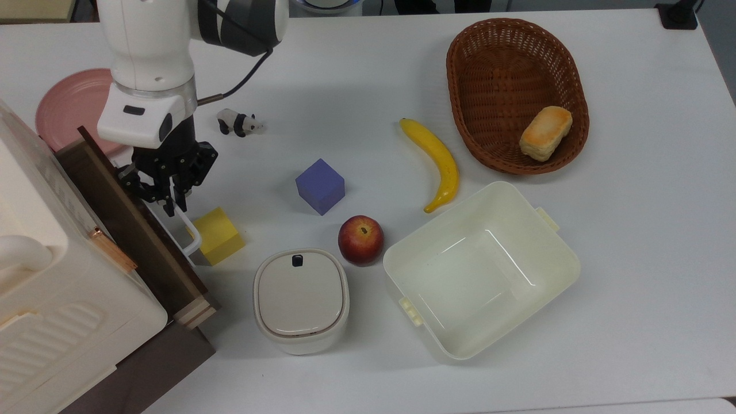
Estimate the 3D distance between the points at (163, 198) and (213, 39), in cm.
22.9
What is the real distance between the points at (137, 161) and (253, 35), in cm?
21.8
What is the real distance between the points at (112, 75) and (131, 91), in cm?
3.3
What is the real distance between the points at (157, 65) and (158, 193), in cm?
21.6
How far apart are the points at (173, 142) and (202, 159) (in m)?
0.092
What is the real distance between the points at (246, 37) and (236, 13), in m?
0.028
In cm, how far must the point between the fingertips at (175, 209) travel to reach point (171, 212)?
1.7
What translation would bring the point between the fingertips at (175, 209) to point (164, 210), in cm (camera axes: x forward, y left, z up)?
-2.2, 0.7, -0.2
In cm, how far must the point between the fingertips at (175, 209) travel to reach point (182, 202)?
2.3
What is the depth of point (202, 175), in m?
0.713
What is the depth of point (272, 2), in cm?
56.5
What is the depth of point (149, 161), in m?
0.642
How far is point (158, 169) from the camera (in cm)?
64.9
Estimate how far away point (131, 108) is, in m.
0.547
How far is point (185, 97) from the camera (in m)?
0.578
